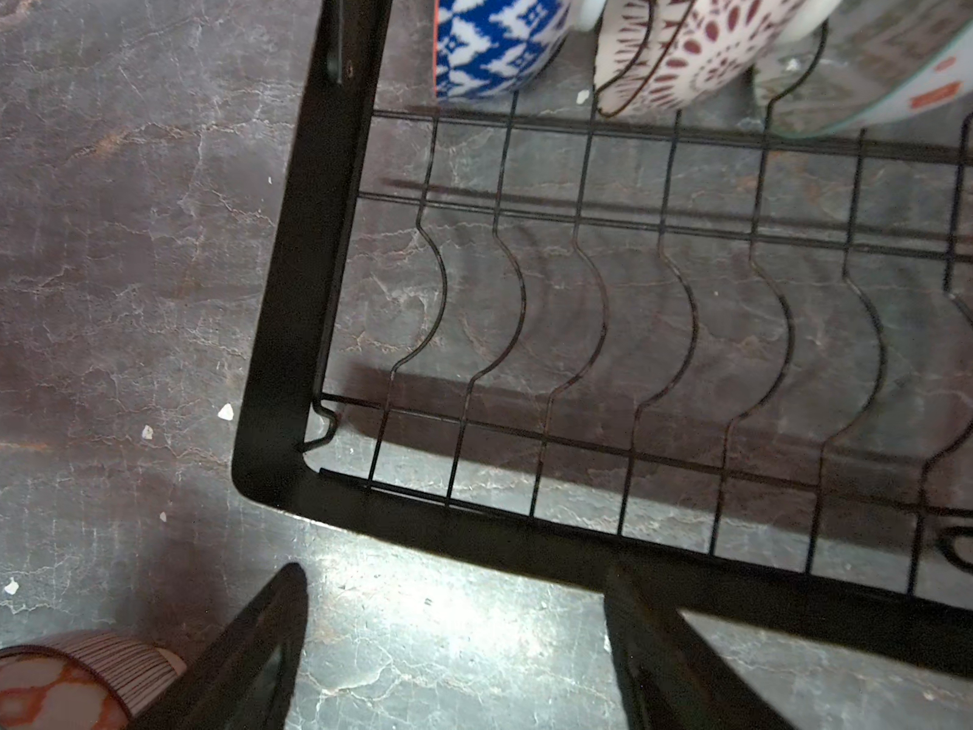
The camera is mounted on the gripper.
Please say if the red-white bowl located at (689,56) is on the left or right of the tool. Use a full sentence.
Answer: From the hand's current position, the red-white bowl located at (689,56) is to the right.
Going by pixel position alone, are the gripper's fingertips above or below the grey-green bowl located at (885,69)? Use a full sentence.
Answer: The gripper's fingertips appear below the grey-green bowl located at (885,69) in the photo.
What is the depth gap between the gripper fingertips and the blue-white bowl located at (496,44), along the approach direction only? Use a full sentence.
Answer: Moving straight along its axis, the tool tip reaches the level of the blue-white bowl located at (496,44) after 4.1 inches.
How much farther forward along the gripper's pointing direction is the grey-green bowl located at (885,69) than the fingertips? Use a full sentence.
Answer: The approach-axis offset between the TCP and the grey-green bowl located at (885,69) is 5.0 inches.
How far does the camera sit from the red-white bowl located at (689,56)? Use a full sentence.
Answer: The red-white bowl located at (689,56) lies at roughly 4.9 inches from the camera.
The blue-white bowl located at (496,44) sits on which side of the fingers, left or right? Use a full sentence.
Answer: With respect to the fingers, the blue-white bowl located at (496,44) is located on the right.
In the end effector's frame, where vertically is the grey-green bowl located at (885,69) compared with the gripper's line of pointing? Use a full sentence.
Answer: In the wrist view, the vertical jog that puts the tool tip in line with the grey-green bowl located at (885,69) is 4.3 inches up.
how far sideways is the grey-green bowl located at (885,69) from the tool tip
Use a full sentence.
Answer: The arm's lateral step to align the jaws with the grey-green bowl located at (885,69) is 6.8 inches to the right.
